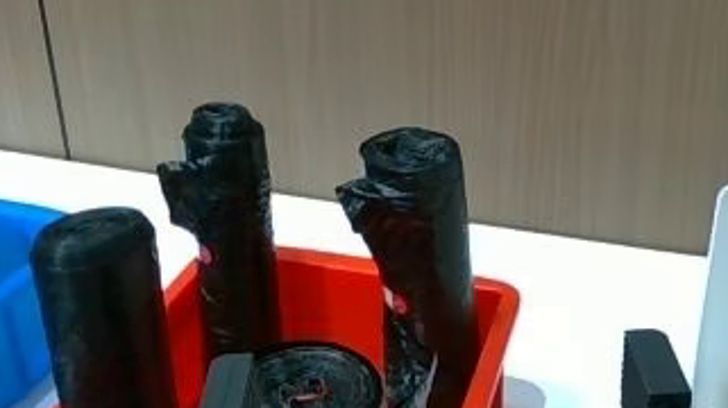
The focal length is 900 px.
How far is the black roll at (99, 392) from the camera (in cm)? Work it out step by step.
Actual size ≈ 4.2 cm
Endpoints: (60, 399), (172, 381)
Size in pixels = sqrt((172 - 60)^2 + (399 - 381)^2) = 113 px
Distance = focal length * actual size / size in pixels = 900 * 4.2 / 113 = 33.5 cm
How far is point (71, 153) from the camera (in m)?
0.759
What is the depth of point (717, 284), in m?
0.440
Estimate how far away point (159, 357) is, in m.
0.349
